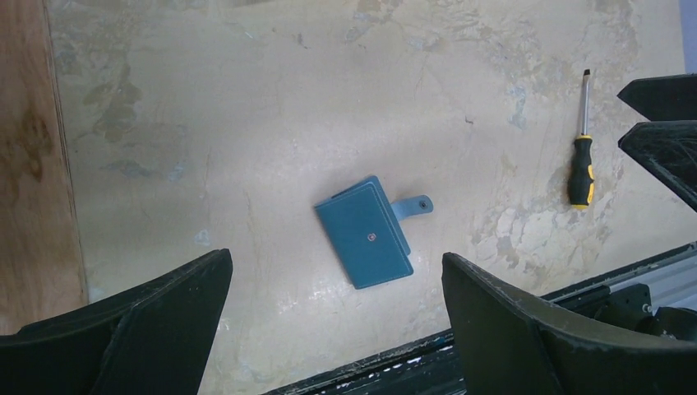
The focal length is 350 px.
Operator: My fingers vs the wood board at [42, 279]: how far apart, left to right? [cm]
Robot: left 26.6
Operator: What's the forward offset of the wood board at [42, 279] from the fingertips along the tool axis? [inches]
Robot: 2.9
